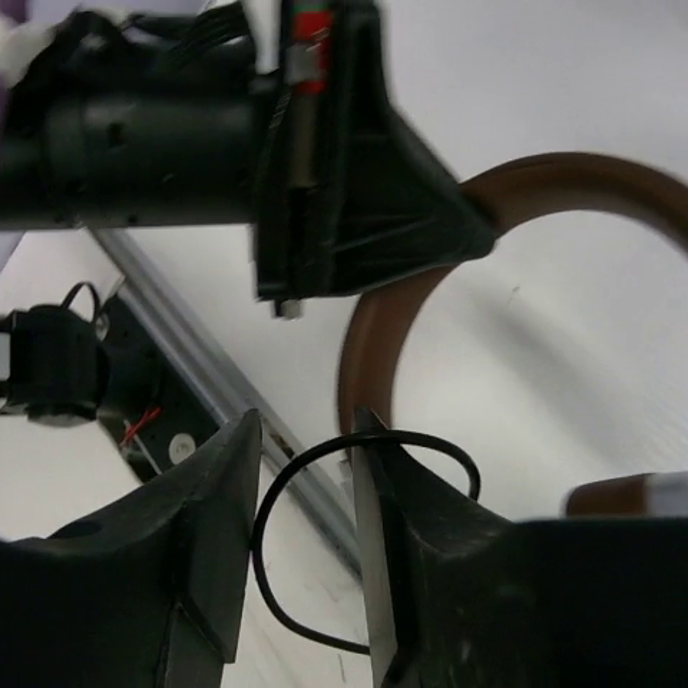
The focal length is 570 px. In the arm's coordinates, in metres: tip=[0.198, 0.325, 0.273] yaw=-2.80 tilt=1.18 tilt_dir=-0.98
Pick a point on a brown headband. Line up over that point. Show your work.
Brown headband: at (518, 192)
Where the gripper would land: (519, 456)
Error right in the picture: about 0.045 m
Error up in the picture: about 0.090 m
Picture right, in the arm's axes = (cos(yaw), sin(yaw)) = (cos(-2.80), sin(-2.80)) = (-0.942, -0.335)
Picture up, in the arm's axes = (-sin(yaw), cos(yaw)) = (0.335, -0.942)
Move = error right * picture right + error up * picture up = 0.045 * (-0.942, -0.335) + 0.090 * (0.335, -0.942) = (-0.012, -0.100) m
Goal = tip + move = (0.198, 0.325) + (-0.012, -0.100) = (0.186, 0.225) m
Distance to move = sqrt((-0.012)^2 + (-0.100)^2) = 0.101 m
Lined up to begin with (within 0.02 m)? 0.101 >= 0.02, so no
